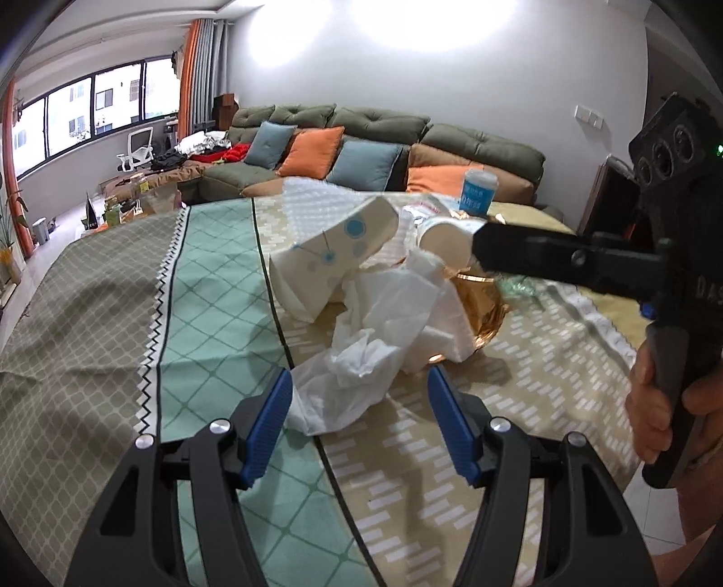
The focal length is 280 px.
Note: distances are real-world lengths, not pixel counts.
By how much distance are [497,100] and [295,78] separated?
1.813 m

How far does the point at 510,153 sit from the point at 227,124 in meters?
2.928

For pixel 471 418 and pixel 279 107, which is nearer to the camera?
pixel 471 418

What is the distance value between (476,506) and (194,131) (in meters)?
3.721

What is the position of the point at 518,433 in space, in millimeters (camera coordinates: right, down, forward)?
(47, 40, 67)

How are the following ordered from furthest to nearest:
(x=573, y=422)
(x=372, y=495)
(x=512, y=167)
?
(x=512, y=167), (x=573, y=422), (x=372, y=495)

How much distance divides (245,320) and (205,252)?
0.104 meters

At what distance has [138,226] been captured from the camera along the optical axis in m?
0.244

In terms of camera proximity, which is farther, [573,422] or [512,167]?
[512,167]

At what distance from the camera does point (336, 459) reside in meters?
0.113

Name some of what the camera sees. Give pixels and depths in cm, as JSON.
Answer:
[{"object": "patterned tablecloth", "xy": [203, 316], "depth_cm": 17.0}, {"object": "gold wrapper", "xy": [486, 311], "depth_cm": 18.0}, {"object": "crumpled white tissue", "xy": [361, 361], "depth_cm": 12.3}, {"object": "sofa", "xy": [361, 135], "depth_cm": 150.6}]

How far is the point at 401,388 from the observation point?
15.0 cm

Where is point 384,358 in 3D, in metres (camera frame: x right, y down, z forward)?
(0.010, 0.026, 0.123)

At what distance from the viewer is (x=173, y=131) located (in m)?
2.724

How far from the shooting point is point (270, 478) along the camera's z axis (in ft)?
0.328

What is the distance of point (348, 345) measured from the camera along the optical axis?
0.131 metres

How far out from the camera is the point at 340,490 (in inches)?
3.99

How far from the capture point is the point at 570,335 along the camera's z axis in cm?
20.5
